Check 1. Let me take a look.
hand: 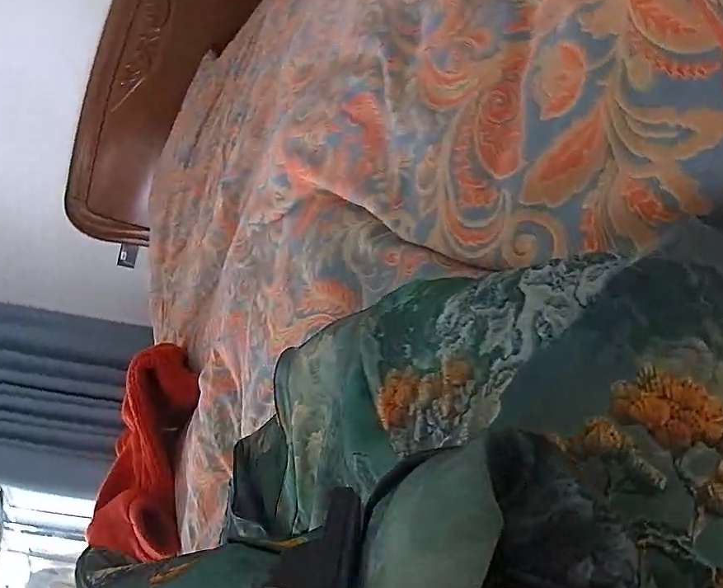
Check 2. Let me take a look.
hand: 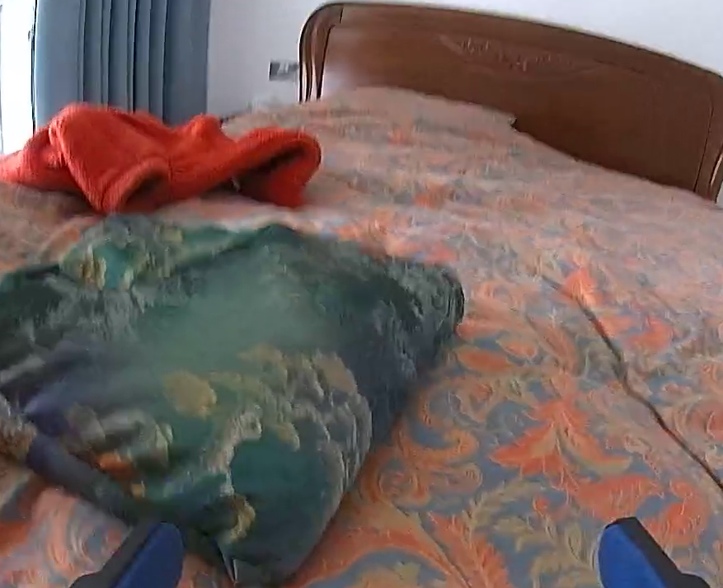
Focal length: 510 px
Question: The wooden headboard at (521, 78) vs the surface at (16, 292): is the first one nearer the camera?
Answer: no

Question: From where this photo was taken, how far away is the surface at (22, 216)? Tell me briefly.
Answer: Close to 0.640m.

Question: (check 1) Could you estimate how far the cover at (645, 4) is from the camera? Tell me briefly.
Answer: Approximately 0.139m.

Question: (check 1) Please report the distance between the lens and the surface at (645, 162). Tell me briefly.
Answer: Somewhere near 0.135m.

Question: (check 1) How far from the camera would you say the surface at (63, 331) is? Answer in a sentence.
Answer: It's about 2.286m away.

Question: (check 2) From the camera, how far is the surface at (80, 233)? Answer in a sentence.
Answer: I'd estimate 0.645m.

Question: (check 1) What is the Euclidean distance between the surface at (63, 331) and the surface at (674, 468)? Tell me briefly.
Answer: roughly 2.719m

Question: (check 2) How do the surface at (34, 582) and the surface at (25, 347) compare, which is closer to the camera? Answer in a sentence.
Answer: The surface at (34, 582) is nearer the lens.

